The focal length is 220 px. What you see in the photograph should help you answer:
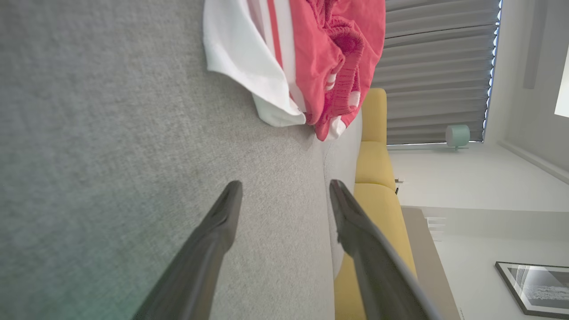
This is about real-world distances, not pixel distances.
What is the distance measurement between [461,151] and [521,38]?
1535mm

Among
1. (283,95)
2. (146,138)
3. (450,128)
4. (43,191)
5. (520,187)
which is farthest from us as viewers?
(450,128)

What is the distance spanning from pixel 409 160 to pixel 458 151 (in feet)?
2.521

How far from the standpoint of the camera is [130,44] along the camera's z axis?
0.263 feet

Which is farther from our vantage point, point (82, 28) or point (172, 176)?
point (172, 176)

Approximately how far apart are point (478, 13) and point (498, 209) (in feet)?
8.450

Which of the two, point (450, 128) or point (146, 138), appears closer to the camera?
point (146, 138)

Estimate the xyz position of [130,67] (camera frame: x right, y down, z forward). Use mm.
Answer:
(-59, -39, 81)

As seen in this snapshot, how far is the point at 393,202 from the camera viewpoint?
148.0 centimetres

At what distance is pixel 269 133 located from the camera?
0.581 feet

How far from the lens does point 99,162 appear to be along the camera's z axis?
73 millimetres

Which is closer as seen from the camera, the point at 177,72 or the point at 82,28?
the point at 82,28

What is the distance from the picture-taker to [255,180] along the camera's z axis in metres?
0.158

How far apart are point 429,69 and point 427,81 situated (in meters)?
0.160

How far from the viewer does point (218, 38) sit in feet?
0.325

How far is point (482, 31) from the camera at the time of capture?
2.627m

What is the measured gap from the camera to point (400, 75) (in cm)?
312.1

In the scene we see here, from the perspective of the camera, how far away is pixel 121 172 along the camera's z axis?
0.079m

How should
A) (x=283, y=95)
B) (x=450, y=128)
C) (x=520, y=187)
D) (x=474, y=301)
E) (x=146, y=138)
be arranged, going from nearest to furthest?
(x=146, y=138) → (x=283, y=95) → (x=474, y=301) → (x=520, y=187) → (x=450, y=128)

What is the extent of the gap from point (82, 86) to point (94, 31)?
2.0 centimetres

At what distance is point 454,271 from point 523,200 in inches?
37.49

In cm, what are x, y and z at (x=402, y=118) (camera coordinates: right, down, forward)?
(183.6, -79.0, 333.3)

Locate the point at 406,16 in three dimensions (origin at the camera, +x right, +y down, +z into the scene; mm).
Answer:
(1648, -2063, 2829)
